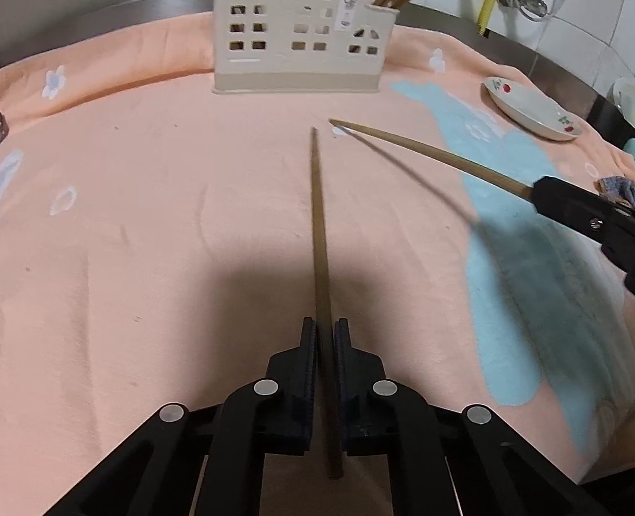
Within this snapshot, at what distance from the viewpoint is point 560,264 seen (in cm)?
17.9

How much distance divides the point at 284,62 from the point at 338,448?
31.7cm

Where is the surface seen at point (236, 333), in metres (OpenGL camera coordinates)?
(-0.036, -0.033, -0.128)

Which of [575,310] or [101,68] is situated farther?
[101,68]

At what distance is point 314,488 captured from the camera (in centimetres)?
9.1

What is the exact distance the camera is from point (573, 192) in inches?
3.84

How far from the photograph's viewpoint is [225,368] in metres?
0.117

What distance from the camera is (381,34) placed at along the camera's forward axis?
25.8cm

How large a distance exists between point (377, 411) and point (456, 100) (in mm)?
422

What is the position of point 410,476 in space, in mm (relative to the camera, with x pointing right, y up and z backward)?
(19, -45, -49)

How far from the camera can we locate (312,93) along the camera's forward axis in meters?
0.292

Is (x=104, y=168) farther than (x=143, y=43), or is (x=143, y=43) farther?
(x=143, y=43)

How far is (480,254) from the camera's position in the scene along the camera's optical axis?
0.574 ft

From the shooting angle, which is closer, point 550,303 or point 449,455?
point 449,455

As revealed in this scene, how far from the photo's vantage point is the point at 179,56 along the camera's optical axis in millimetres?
276

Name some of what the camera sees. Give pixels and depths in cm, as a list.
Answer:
- dark wooden chopstick [319, 227]: 17.1 cm
- cream utensil holder [303, 39]: 24.5 cm

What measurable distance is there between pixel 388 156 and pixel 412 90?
0.638ft

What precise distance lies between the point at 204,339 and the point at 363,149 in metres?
0.183
